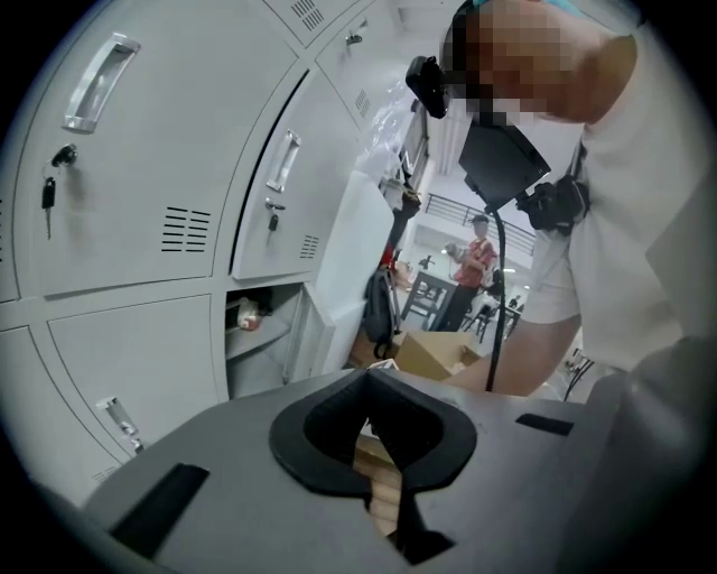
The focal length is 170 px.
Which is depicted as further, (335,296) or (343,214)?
(335,296)

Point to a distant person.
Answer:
(478, 252)

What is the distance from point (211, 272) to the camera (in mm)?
225

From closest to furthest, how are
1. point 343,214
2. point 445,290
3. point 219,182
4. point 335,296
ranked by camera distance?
point 219,182 < point 343,214 < point 335,296 < point 445,290

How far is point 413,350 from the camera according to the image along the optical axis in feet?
2.975

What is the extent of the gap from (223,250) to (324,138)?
0.319m

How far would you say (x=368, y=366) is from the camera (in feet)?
3.624

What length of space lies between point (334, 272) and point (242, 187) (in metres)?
0.413

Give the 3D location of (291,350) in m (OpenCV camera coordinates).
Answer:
(-0.247, 0.227, 0.552)

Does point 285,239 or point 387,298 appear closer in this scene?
point 285,239

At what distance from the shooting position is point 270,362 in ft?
2.042

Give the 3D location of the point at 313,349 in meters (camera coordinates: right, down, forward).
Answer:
(-0.161, 0.209, 0.530)

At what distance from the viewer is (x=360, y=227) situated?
2.119 ft

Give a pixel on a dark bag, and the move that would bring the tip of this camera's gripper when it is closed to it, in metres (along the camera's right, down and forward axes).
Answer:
(381,309), offset (0.105, 0.087, 0.865)

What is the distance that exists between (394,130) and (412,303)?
5.405ft

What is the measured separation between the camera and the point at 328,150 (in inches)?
13.38

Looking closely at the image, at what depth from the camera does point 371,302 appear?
37.99 inches

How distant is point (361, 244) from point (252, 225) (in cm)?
50.1

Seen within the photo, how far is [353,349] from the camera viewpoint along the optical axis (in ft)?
3.798
